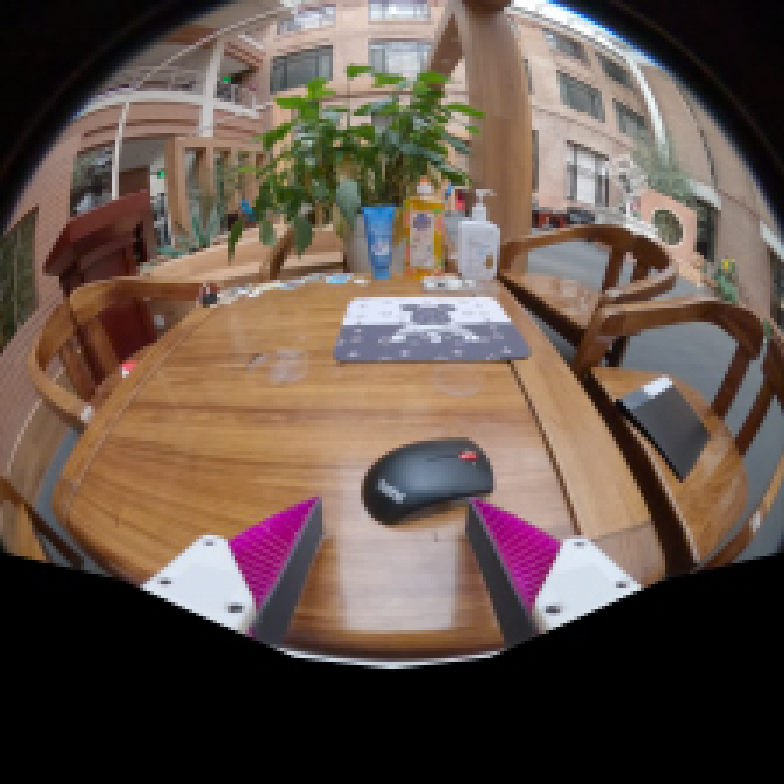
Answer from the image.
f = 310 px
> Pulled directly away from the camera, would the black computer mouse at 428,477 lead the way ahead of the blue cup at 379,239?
no
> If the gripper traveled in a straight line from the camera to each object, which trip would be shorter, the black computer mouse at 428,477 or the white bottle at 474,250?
the black computer mouse
